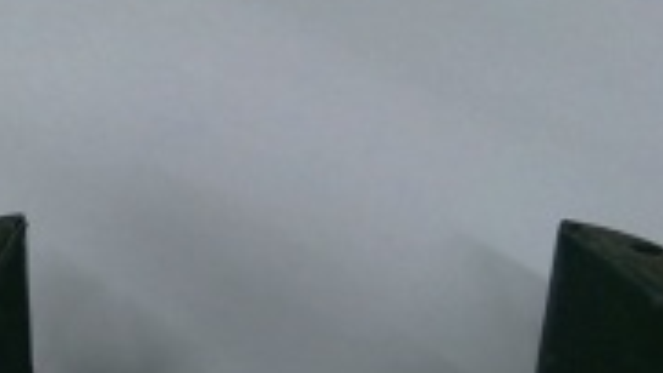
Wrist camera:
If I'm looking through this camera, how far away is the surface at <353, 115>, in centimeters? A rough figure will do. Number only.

15

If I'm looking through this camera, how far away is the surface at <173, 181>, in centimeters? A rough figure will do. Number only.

14

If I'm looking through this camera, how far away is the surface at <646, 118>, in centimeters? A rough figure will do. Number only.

15

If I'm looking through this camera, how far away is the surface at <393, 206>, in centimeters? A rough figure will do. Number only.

14

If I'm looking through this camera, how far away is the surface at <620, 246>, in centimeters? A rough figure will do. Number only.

9

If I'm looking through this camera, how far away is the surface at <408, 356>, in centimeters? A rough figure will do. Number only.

12

